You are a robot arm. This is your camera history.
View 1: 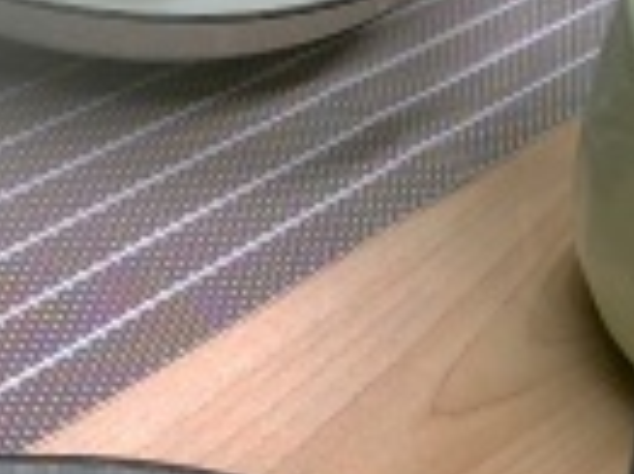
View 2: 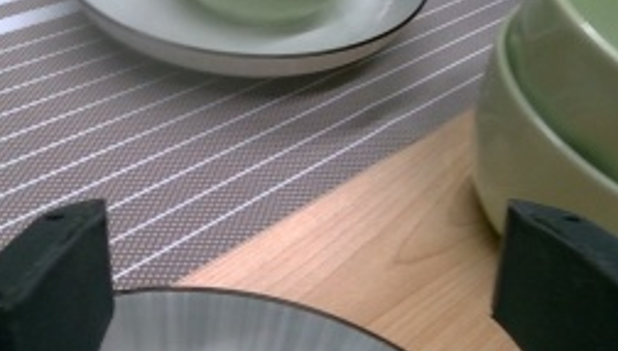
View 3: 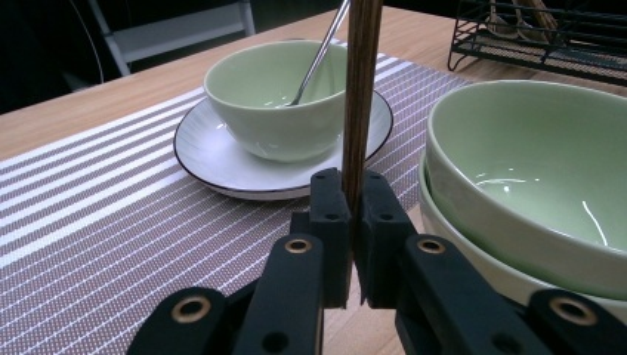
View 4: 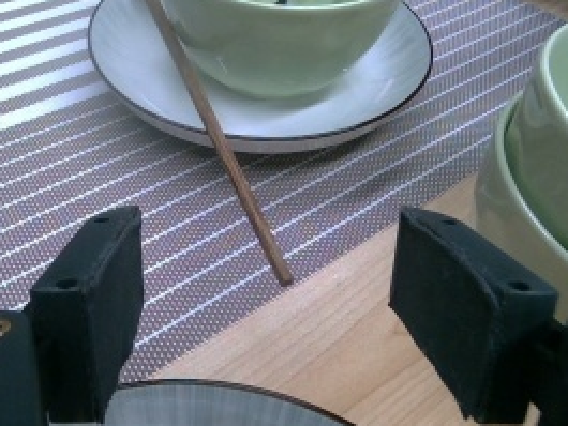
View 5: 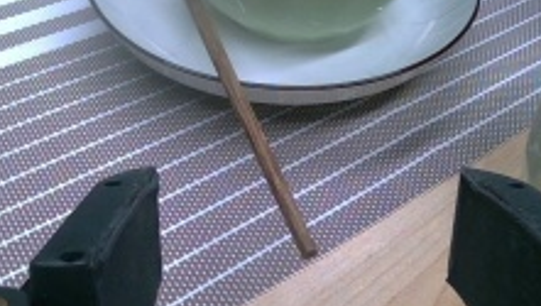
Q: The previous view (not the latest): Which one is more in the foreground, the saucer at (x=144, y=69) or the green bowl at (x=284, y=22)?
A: the green bowl
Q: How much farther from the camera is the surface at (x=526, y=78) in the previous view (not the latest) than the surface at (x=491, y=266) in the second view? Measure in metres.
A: 0.107 metres
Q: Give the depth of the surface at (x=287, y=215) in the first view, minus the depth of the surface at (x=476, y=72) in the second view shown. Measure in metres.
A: -0.056 metres
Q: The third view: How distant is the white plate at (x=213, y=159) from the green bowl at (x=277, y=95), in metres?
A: 0.083 metres
